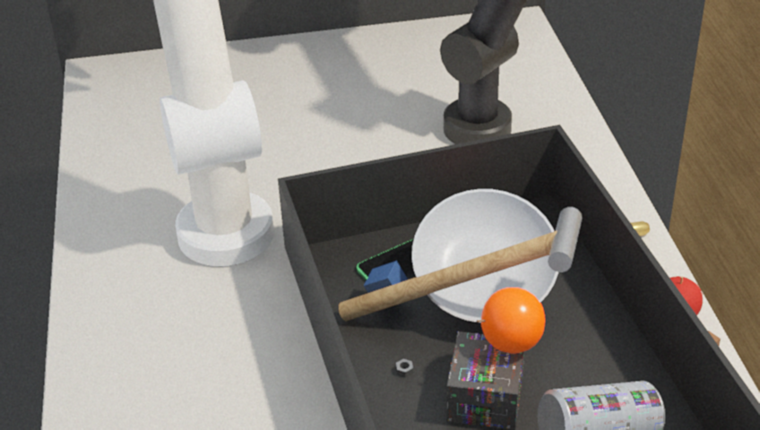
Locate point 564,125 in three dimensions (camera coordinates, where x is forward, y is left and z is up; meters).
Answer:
(1.854, -0.287, 0.139)

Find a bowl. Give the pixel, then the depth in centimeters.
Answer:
(476, 236), 155.2 centimeters

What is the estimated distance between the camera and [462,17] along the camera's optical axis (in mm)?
2126

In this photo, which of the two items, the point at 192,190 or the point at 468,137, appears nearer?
the point at 192,190

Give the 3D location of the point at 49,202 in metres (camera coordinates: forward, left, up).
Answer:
(3.159, 0.876, 0.032)

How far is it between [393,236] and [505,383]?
36.6 cm

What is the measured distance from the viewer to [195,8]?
1.46m

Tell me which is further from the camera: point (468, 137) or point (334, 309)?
point (468, 137)

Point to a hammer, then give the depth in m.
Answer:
(476,268), 1.425 m

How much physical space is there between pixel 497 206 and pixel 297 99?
0.51 m

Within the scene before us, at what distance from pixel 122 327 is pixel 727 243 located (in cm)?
124.4

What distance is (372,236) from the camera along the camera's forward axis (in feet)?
5.43

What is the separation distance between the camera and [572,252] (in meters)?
1.35

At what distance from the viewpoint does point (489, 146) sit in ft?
5.34

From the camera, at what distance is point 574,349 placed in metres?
1.47

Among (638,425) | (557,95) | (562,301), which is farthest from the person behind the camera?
(557,95)

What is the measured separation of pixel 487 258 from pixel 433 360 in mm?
148

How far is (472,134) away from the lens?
179.0 centimetres

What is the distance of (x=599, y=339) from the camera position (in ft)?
4.87
